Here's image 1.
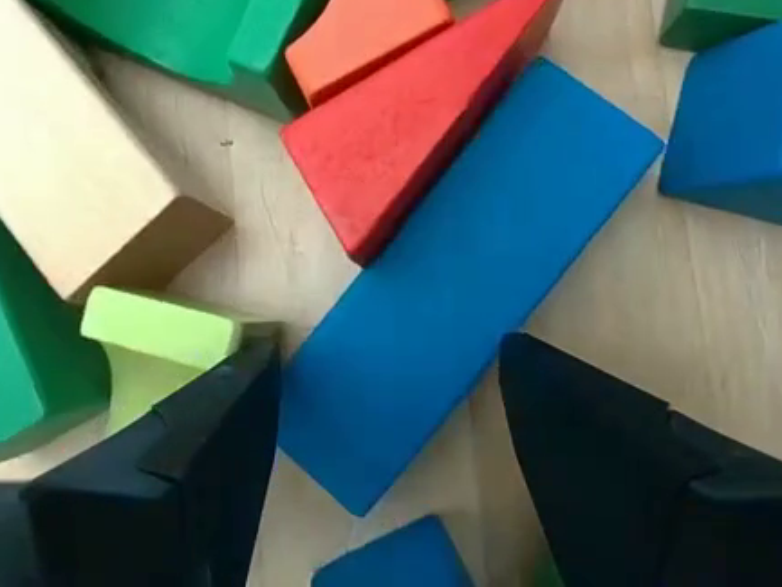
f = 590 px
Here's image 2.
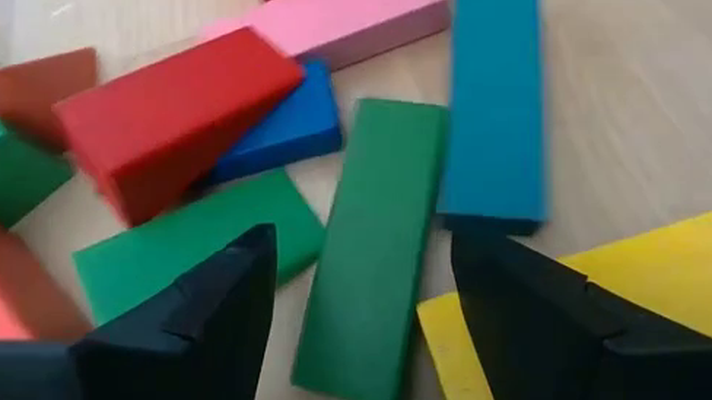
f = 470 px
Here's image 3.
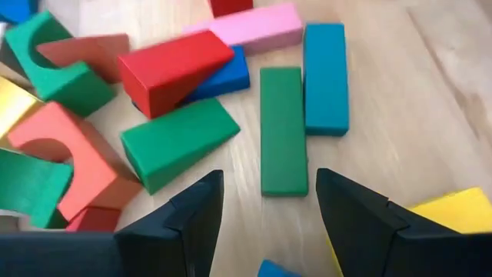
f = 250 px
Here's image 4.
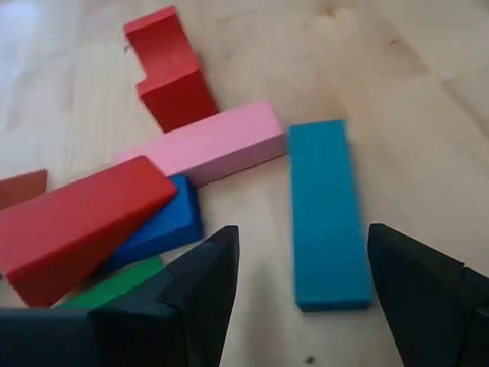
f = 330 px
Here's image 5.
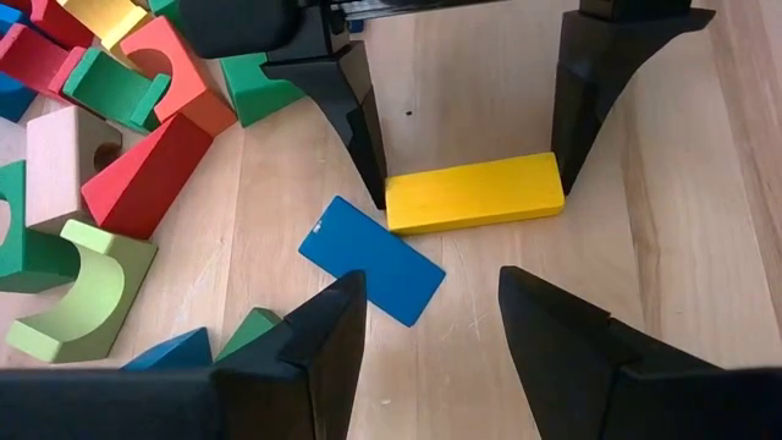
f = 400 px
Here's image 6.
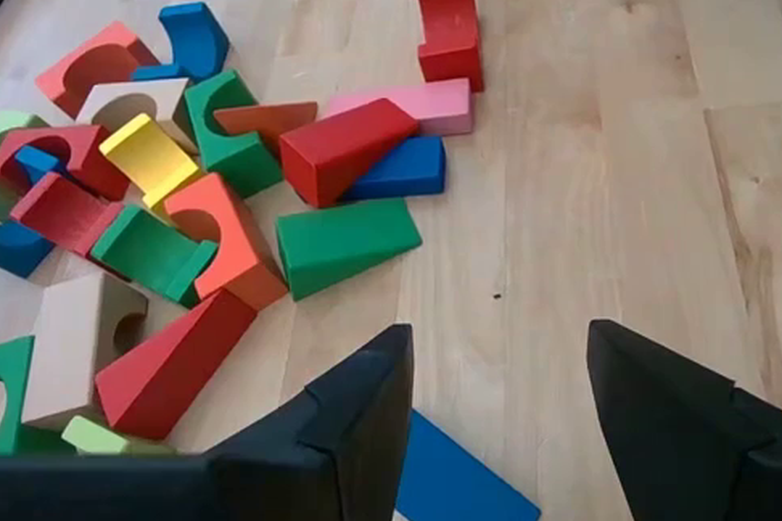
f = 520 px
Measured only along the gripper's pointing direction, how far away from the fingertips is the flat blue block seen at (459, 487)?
45 mm
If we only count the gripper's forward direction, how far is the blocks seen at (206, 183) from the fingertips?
140 mm
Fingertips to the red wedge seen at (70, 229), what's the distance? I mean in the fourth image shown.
79 mm
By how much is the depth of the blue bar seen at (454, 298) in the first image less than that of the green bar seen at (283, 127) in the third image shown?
27 mm
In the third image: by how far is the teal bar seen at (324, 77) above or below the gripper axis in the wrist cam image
41 mm up
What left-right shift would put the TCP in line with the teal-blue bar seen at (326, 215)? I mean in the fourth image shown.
8 mm to the right
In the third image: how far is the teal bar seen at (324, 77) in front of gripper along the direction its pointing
53 mm
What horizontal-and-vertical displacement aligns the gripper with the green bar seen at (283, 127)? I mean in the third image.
9 mm to the right / 16 mm up
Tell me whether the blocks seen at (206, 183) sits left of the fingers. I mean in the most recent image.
yes
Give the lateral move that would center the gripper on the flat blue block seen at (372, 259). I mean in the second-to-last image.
19 mm to the left
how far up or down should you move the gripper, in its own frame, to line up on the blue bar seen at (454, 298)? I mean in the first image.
13 mm up
